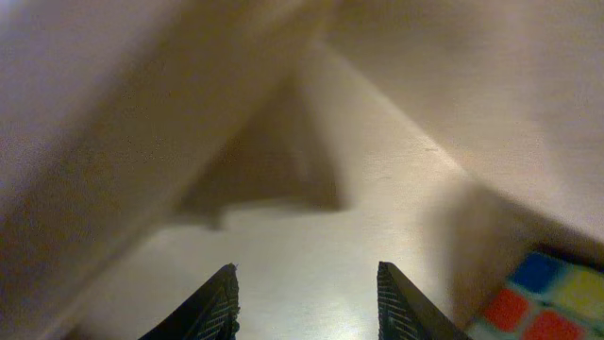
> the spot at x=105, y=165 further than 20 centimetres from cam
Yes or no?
No.
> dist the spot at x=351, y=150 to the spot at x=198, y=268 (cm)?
7.6
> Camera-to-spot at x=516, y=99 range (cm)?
12.8
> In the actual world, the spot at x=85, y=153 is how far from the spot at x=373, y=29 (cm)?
12.3
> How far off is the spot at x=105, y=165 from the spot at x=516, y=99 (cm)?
16.9
